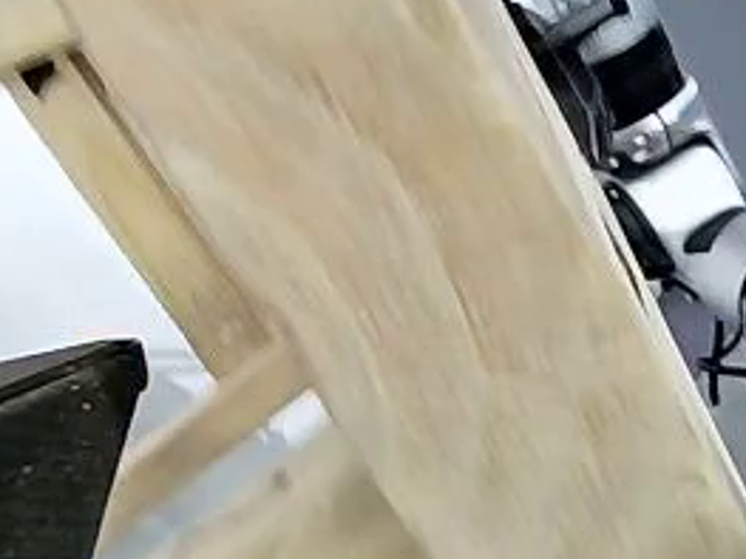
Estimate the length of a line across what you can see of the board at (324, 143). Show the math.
True span ~ 3.4 cm
Edge pixels: (202, 224), (508, 24)
Span in the image = sqrt((508 - 202)**2 + (224 - 24)**2) = 366 px
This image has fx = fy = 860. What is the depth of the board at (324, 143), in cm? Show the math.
Distance from the camera = focal length * true span / span in the image = 860 * 3.4 / 366 = 8.0 cm
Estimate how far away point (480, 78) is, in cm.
7.8
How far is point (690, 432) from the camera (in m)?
0.09
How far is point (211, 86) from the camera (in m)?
0.08
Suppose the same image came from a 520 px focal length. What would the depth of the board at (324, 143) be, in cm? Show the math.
Distance from the camera = focal length * true span / span in the image = 520 * 3.4 / 366 = 4.8 cm
